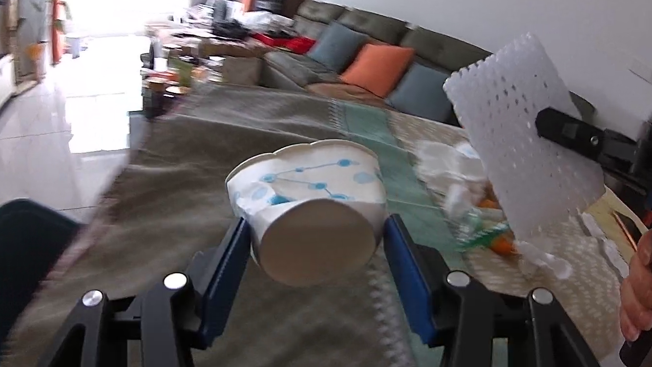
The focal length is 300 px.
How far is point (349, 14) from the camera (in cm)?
249.8
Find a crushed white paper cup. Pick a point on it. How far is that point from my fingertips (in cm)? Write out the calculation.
Where the fingertips would meet: at (319, 224), depth ≈ 13.1 cm
Crushed white paper cup: at (313, 203), depth ≈ 10.8 cm
Forward = object depth - fingertip depth = 10.8 - 13.1 = -2.3 cm
Right of the fingertips ≈ -0.2 cm
Down from the fingertips ≈ -1.4 cm
Distance = √(forward² + right² + down²) = √((-2.3)² + (-0.2)² + (-1.4)²) = 2.7 cm
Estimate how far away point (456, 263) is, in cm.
22.8
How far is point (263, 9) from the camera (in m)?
3.365
